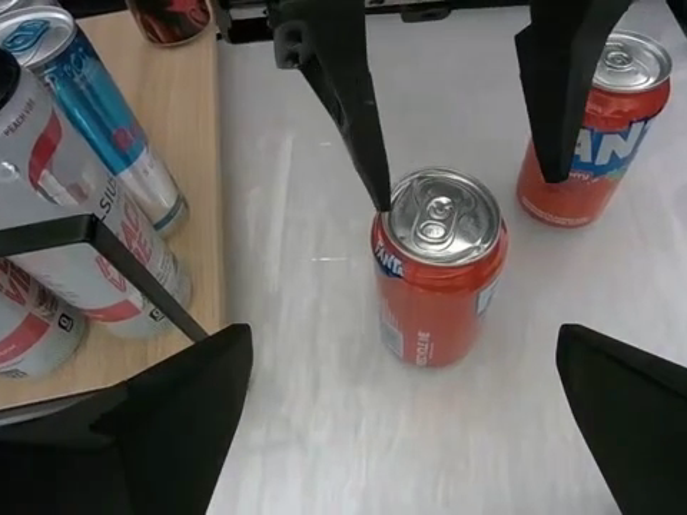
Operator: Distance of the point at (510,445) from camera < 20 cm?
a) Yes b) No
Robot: b
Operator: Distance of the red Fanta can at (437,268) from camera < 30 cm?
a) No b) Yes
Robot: b
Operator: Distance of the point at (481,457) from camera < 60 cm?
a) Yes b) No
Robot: a
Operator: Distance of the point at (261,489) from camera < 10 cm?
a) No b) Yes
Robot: a
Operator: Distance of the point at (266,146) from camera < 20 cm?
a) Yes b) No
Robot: b
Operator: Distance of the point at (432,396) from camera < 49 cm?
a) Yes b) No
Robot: a
